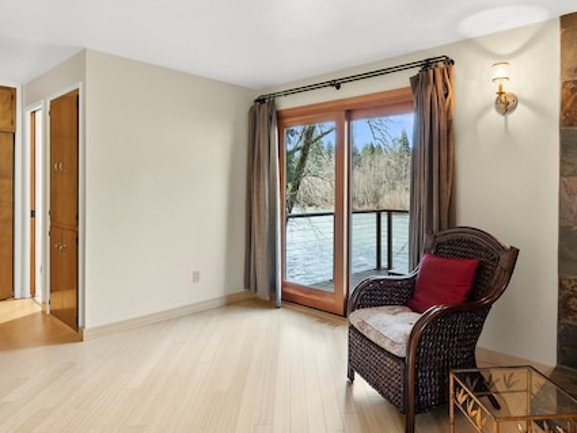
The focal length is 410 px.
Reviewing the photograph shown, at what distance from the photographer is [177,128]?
4.08 metres

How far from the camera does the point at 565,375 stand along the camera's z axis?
2597 mm

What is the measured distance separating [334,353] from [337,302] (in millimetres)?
909

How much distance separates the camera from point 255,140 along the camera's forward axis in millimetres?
4555

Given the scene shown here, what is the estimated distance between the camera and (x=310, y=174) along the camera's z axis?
4360mm

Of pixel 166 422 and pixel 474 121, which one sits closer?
pixel 166 422

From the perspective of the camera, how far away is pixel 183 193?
4.18 m

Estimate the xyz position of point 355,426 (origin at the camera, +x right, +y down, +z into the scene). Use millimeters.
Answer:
(363, 1117, 2230)

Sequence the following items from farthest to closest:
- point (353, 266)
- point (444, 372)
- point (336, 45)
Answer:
point (353, 266)
point (336, 45)
point (444, 372)

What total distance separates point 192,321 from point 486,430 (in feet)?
9.01

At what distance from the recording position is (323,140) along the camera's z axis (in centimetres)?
419

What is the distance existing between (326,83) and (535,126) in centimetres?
197

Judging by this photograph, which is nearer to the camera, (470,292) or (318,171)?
(470,292)

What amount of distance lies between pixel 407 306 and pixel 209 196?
8.08 ft

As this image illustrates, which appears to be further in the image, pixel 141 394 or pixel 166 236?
pixel 166 236

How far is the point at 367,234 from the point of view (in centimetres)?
391

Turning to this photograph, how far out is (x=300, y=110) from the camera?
4.29 meters

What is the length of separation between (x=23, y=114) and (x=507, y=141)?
5034mm

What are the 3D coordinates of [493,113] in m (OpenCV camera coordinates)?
(1.52, -0.76, 2.88)

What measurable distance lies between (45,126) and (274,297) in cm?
288

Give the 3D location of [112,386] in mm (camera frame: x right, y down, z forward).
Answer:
(-1108, 1072, 2787)

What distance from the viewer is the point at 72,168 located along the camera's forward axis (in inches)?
146

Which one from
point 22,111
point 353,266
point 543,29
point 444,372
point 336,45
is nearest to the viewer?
point 444,372
